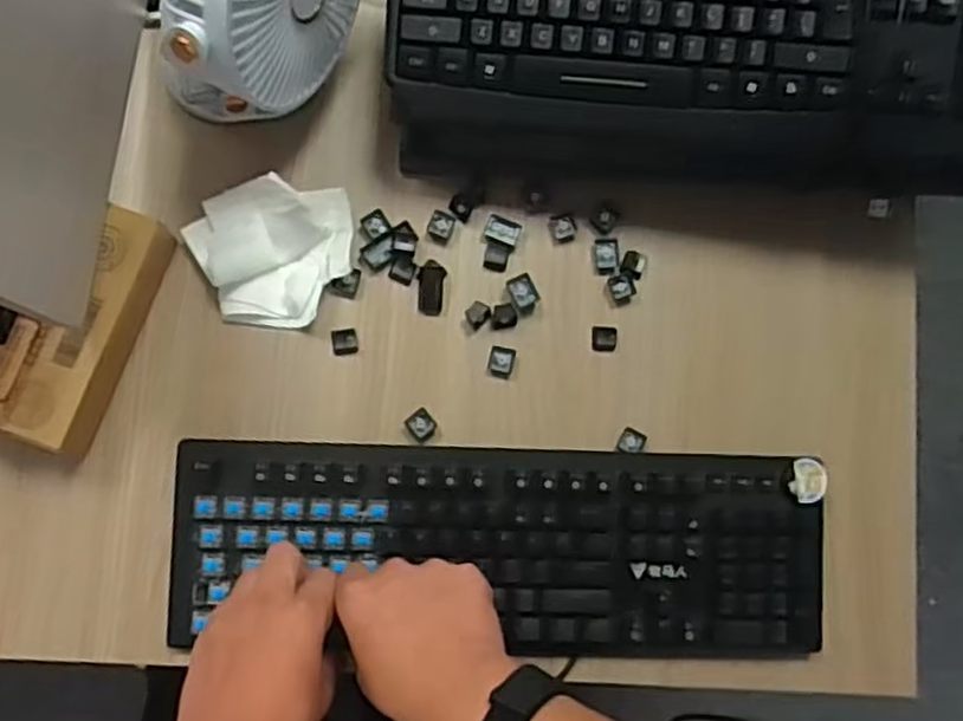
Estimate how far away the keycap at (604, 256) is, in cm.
62.9
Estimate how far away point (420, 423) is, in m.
0.594
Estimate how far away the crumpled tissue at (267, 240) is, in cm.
58.1
